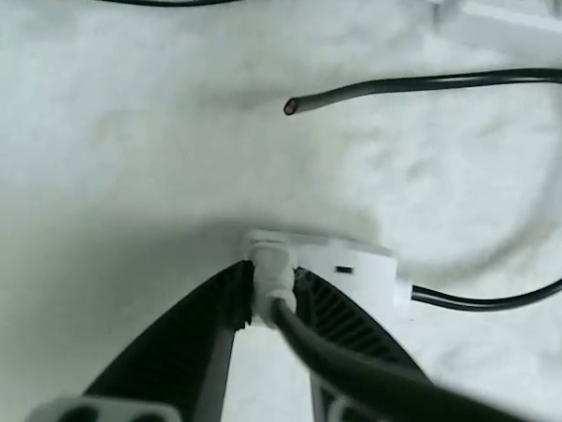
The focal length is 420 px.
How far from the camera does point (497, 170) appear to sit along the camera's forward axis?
0.142m

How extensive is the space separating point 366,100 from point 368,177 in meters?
0.024

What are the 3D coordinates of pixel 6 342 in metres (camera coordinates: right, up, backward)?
(-0.082, -0.039, -0.126)

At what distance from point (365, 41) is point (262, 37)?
0.107ft

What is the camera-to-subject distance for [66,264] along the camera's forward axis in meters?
0.128

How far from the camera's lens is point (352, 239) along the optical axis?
0.137 meters

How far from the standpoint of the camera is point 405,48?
0.136 meters

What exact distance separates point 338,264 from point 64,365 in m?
0.089

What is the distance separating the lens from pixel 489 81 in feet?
0.462

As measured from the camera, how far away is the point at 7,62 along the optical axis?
0.404 ft

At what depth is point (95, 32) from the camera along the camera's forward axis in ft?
0.412

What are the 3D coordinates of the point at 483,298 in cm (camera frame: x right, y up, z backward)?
(6.7, -2.9, -14.3)

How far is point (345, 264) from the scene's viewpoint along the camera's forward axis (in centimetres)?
13.6

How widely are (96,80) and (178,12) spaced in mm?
32
